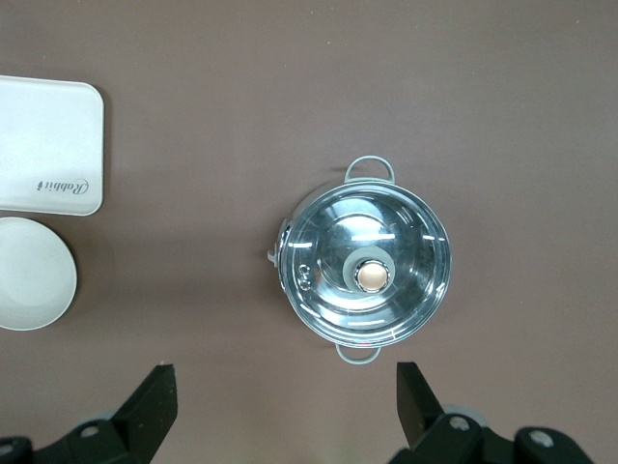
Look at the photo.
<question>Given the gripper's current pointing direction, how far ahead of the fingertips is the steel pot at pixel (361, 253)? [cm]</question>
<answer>Approx. 33.6 centimetres.</answer>
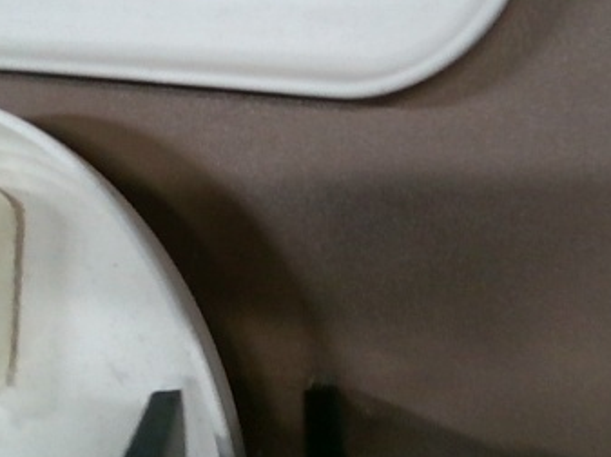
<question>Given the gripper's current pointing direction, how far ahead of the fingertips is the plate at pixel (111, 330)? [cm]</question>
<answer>Approx. 2.1 centimetres.</answer>
